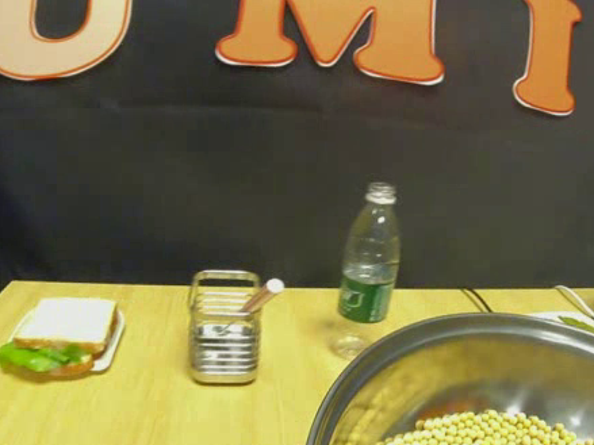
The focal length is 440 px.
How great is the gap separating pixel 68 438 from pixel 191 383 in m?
0.151

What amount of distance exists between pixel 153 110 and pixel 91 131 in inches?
4.46

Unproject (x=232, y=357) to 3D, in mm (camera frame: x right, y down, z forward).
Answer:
(-66, 158, 422)

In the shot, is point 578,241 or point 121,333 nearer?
point 121,333

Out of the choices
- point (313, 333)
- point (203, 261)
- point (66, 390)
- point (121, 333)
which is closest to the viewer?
point (66, 390)

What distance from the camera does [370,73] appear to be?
25.63 inches

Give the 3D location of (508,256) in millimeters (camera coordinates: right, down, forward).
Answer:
(424, 63, 792)

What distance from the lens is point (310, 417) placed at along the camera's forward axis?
38.5 centimetres

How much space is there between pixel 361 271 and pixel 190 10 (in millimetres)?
509

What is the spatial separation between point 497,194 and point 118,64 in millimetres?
694

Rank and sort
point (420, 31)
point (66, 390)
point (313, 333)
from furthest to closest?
point (420, 31) > point (313, 333) > point (66, 390)

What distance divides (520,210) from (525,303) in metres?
0.210

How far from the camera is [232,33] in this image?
0.609 m

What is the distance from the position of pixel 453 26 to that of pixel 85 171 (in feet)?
2.223

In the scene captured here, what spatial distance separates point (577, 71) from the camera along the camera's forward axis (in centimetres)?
66.5

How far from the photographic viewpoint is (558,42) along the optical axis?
643 mm

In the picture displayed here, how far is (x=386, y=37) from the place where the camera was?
630 mm

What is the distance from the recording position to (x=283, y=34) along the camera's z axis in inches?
24.38

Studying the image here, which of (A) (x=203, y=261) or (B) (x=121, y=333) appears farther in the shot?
(A) (x=203, y=261)

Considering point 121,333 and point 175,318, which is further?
point 175,318

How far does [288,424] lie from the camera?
14.71 inches

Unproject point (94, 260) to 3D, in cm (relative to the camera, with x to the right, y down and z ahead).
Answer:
(-36.9, 7.1, 72.5)

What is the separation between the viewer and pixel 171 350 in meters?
0.472
